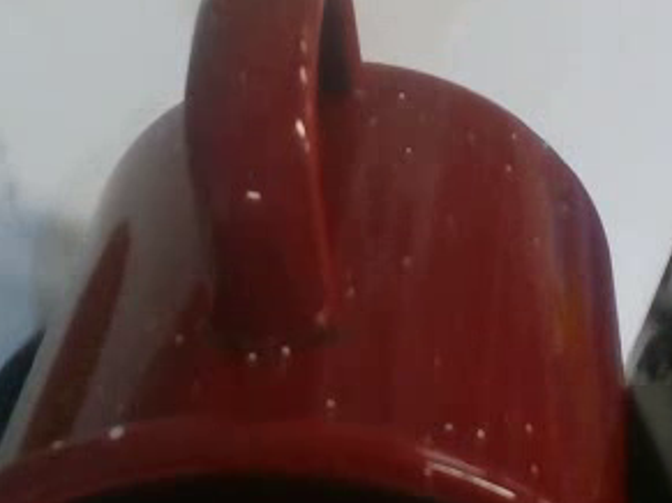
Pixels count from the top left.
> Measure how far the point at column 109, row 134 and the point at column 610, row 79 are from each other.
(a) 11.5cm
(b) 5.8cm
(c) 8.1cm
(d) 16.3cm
(d) 16.3cm
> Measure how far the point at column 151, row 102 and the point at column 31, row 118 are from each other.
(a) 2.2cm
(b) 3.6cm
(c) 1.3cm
(b) 3.6cm
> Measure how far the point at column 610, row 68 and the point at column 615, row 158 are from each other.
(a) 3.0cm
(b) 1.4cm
(a) 3.0cm
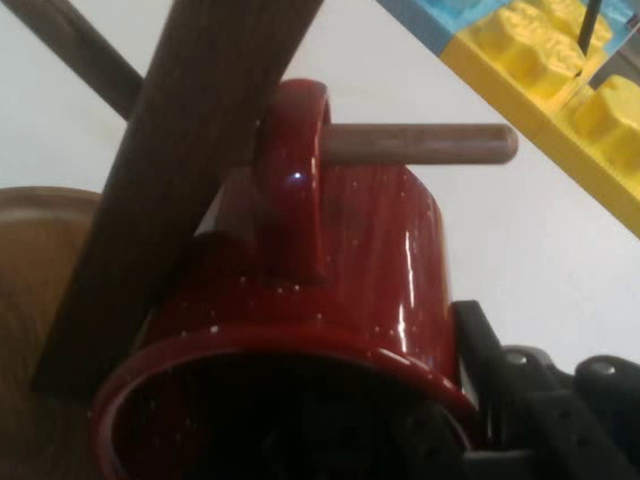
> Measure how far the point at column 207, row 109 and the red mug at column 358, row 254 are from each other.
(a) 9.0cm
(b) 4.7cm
(b) 4.7cm
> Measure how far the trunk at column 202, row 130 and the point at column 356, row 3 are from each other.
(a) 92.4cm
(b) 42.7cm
(b) 42.7cm
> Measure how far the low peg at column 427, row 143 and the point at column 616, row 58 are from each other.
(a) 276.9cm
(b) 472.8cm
(a) 276.9cm
